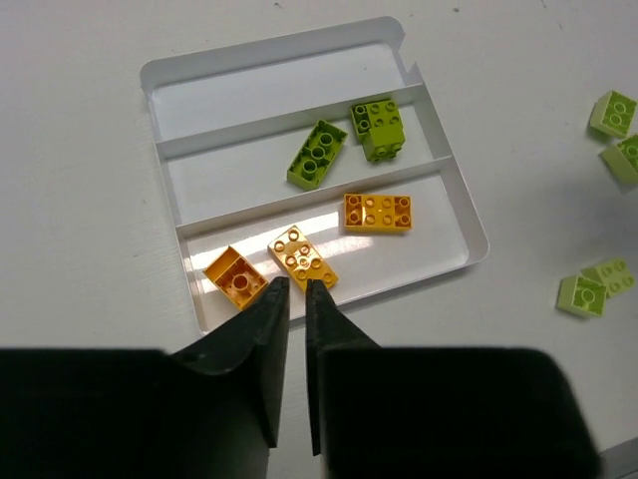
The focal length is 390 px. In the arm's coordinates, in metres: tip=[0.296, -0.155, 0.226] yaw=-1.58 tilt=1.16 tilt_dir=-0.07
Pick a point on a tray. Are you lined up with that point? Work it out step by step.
Tray: pixel (235, 109)
Spot straight below the gripper: (277, 324)
Error right in the image ≈ -0.047 m
Error up in the image ≈ 0.211 m
Image right, in the arm's axes = (cos(yaw), sin(yaw)) = (cos(-1.58), sin(-1.58)) = (-0.009, -1.000)
Image up, in the arm's axes = (-sin(yaw), cos(yaw)) = (1.000, -0.009)
Move = error right · image right + error up · image up = -0.047 · (-0.009, -1.000) + 0.211 · (1.000, -0.009) = (0.211, 0.045) m
Goal = tip + move = (0.296, -0.155) + (0.211, 0.045) = (0.507, -0.110) m
Distance to move = √(0.211² + 0.045²) = 0.216 m
Lined up (within 0.02 m)? 0.216 ≥ 0.02, so no
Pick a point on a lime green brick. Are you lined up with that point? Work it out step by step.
Lime green brick: pixel (612, 273)
Spot straight below the gripper: (277, 324)
Error right in the image ≈ 0.322 m
Error up in the image ≈ 0.048 m
Image right, in the arm's axes = (cos(yaw), sin(yaw)) = (cos(-1.58), sin(-1.58)) = (-0.009, -1.000)
Image up, in the arm's axes = (-sin(yaw), cos(yaw)) = (1.000, -0.009)
Move = error right · image right + error up · image up = 0.322 · (-0.009, -1.000) + 0.048 · (1.000, -0.009) = (0.045, -0.322) m
Goal = tip + move = (0.296, -0.155) + (0.045, -0.322) = (0.341, -0.477) m
Distance to move = √(0.045² + (-0.322)²) = 0.325 m
Lined up (within 0.02 m)? 0.325 ≥ 0.02, so no
